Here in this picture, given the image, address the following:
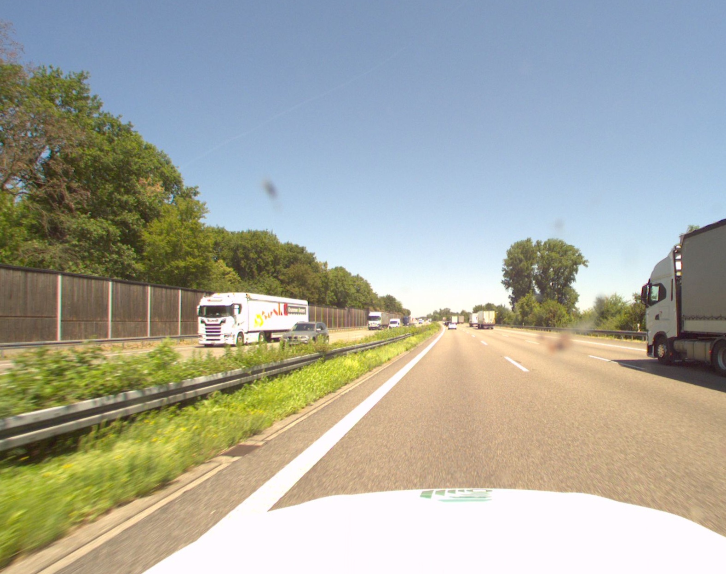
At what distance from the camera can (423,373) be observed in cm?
1345

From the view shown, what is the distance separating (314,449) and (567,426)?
3.52 meters

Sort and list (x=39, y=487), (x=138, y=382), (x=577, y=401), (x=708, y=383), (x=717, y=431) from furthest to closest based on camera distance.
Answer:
1. (x=708, y=383)
2. (x=577, y=401)
3. (x=138, y=382)
4. (x=717, y=431)
5. (x=39, y=487)

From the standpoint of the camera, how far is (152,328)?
39.8 m

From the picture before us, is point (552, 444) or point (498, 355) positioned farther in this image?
point (498, 355)

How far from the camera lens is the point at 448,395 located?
9153 millimetres

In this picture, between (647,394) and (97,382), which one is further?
(647,394)

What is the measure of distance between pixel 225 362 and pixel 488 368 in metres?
8.52

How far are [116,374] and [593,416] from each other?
21.9 feet

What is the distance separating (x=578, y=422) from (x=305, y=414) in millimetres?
4588

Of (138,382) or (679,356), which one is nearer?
(138,382)

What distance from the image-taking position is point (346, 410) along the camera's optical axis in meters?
8.14

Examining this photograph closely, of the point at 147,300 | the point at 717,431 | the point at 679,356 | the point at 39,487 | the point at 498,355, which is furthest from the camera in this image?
the point at 147,300

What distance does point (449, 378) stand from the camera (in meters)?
12.1

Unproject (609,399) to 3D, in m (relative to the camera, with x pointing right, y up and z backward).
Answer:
(4.69, -2.10, -7.63)

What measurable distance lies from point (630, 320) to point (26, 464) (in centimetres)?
4126

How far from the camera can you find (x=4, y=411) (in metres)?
4.75

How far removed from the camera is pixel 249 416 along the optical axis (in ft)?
22.7

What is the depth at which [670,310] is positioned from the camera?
13.0m

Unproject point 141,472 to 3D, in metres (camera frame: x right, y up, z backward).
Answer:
(-2.00, -1.73, -4.55)

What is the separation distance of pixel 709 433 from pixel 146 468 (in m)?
6.57

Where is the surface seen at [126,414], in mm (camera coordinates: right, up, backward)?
(-2922, -1641, -6330)

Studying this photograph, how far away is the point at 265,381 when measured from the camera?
10438 millimetres
